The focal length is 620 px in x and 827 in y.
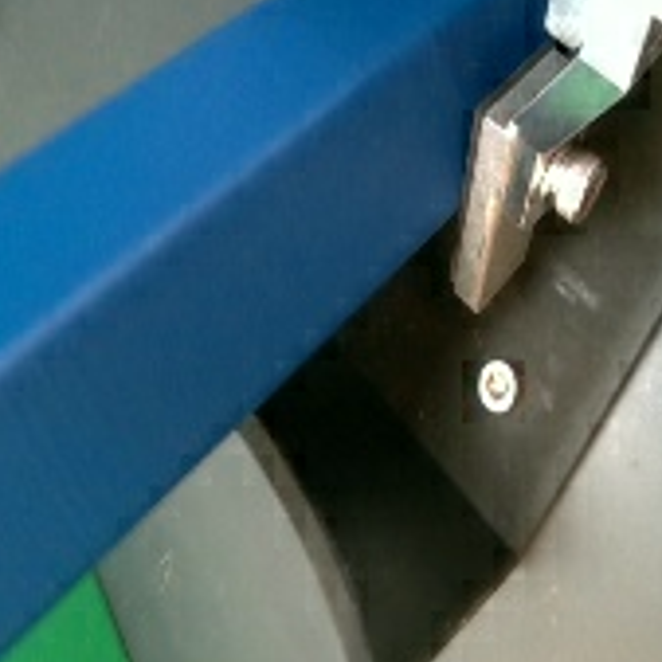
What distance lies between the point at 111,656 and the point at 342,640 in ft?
0.585

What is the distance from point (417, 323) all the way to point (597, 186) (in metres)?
0.067

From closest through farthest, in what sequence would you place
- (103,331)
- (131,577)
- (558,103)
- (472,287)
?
(103,331) → (558,103) → (472,287) → (131,577)

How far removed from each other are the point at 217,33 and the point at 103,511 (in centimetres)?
6.5

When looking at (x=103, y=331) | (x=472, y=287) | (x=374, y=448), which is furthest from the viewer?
(x=374, y=448)

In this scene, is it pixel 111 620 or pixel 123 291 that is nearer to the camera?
pixel 123 291

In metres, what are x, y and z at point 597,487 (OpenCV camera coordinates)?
(0.066, 0.029, 0.150)

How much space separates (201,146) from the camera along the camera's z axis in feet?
0.320

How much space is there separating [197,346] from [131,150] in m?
0.026

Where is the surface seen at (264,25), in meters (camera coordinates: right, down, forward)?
(-0.012, -0.042, 0.112)

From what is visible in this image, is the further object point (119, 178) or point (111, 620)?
point (111, 620)

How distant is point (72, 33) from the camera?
276mm

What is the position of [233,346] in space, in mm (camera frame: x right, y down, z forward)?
(-16, 2, 103)

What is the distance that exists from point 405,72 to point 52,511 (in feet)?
0.257

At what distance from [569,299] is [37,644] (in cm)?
21.5

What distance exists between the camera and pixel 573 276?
146mm

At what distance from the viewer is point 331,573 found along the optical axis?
0.392ft

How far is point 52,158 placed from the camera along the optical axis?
0.321 ft

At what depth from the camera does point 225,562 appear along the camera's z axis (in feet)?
0.742

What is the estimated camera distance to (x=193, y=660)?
237 millimetres

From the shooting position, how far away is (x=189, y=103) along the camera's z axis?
102 millimetres

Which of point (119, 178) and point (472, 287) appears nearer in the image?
point (119, 178)

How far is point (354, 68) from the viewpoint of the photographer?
10.5 centimetres
